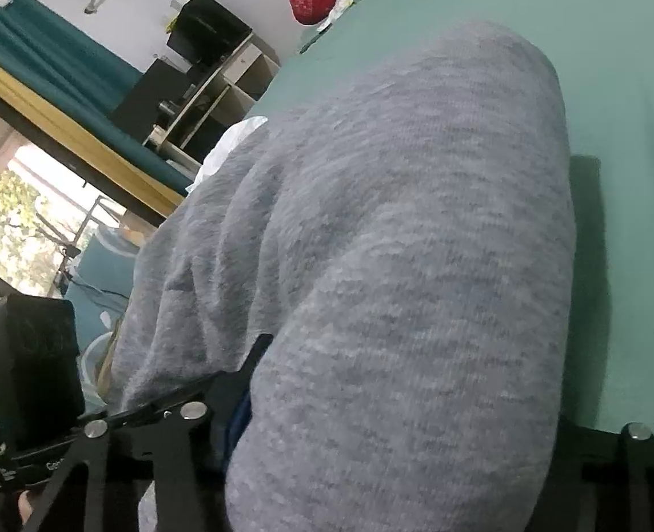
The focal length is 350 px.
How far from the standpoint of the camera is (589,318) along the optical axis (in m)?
0.101

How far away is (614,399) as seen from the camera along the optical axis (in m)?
0.079

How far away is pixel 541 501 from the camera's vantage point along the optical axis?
45mm

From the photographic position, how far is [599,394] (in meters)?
0.086

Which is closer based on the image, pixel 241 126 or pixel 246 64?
pixel 241 126

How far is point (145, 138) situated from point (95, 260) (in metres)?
0.914

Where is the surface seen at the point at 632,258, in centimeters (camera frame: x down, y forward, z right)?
(-0.2, 9.3, 11.1)

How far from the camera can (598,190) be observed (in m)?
0.115

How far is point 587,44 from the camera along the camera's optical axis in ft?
0.468

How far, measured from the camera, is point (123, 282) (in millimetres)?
1155

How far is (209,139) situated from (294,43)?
2.615ft

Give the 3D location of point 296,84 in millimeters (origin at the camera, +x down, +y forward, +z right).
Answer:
(-425, 753, -80)

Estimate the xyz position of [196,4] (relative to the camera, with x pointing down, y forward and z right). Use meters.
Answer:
(-1.462, 1.499, -0.797)

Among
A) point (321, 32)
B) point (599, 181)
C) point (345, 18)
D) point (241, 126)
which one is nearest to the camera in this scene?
point (599, 181)

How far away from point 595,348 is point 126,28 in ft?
9.174

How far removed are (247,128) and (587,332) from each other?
73.5 centimetres

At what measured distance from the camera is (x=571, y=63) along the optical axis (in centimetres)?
14.9

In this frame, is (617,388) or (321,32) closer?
(617,388)

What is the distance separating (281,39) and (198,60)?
0.544 metres

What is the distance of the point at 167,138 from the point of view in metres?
1.601

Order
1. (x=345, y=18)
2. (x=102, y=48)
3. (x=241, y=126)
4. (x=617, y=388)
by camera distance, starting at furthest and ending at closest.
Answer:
(x=102, y=48)
(x=345, y=18)
(x=241, y=126)
(x=617, y=388)

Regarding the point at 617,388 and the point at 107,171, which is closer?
the point at 617,388

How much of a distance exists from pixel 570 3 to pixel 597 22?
0.050 m
